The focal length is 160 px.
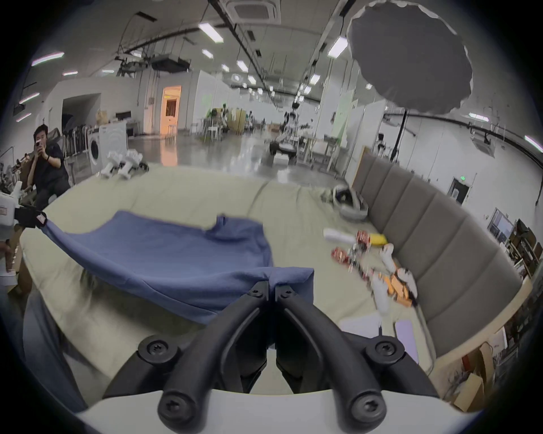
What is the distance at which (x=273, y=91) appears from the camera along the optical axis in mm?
5848

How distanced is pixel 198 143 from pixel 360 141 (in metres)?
4.506

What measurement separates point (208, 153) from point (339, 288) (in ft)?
13.074

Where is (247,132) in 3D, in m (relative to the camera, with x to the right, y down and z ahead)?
(-1.042, -3.675, 6.273)

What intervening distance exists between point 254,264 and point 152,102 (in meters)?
8.493

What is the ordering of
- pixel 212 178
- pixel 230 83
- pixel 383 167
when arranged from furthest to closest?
pixel 230 83 → pixel 212 178 → pixel 383 167

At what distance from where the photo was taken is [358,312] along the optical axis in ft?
1.147

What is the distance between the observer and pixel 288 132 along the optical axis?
380.4 centimetres

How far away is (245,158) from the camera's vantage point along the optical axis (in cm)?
360.6

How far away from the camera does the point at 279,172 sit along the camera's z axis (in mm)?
2954

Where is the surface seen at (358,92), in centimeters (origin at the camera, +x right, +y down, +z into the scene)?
(349.6, -499.7, 454.4)

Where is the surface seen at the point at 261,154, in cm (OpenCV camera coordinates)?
(-26.4, -164.1, 402.9)

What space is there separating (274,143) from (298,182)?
195.1 cm

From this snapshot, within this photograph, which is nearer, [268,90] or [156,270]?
[156,270]

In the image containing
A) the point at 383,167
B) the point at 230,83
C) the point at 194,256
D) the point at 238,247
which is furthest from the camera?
the point at 230,83

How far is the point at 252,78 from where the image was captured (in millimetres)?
5414

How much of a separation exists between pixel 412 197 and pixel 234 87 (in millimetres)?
8000

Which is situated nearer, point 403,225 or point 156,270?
point 156,270

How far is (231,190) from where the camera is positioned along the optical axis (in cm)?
82.3

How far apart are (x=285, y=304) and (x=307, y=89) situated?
8.018 meters

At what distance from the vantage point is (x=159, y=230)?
46.1cm

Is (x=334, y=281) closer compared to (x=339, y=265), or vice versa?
(x=334, y=281)

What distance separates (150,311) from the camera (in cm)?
25.2
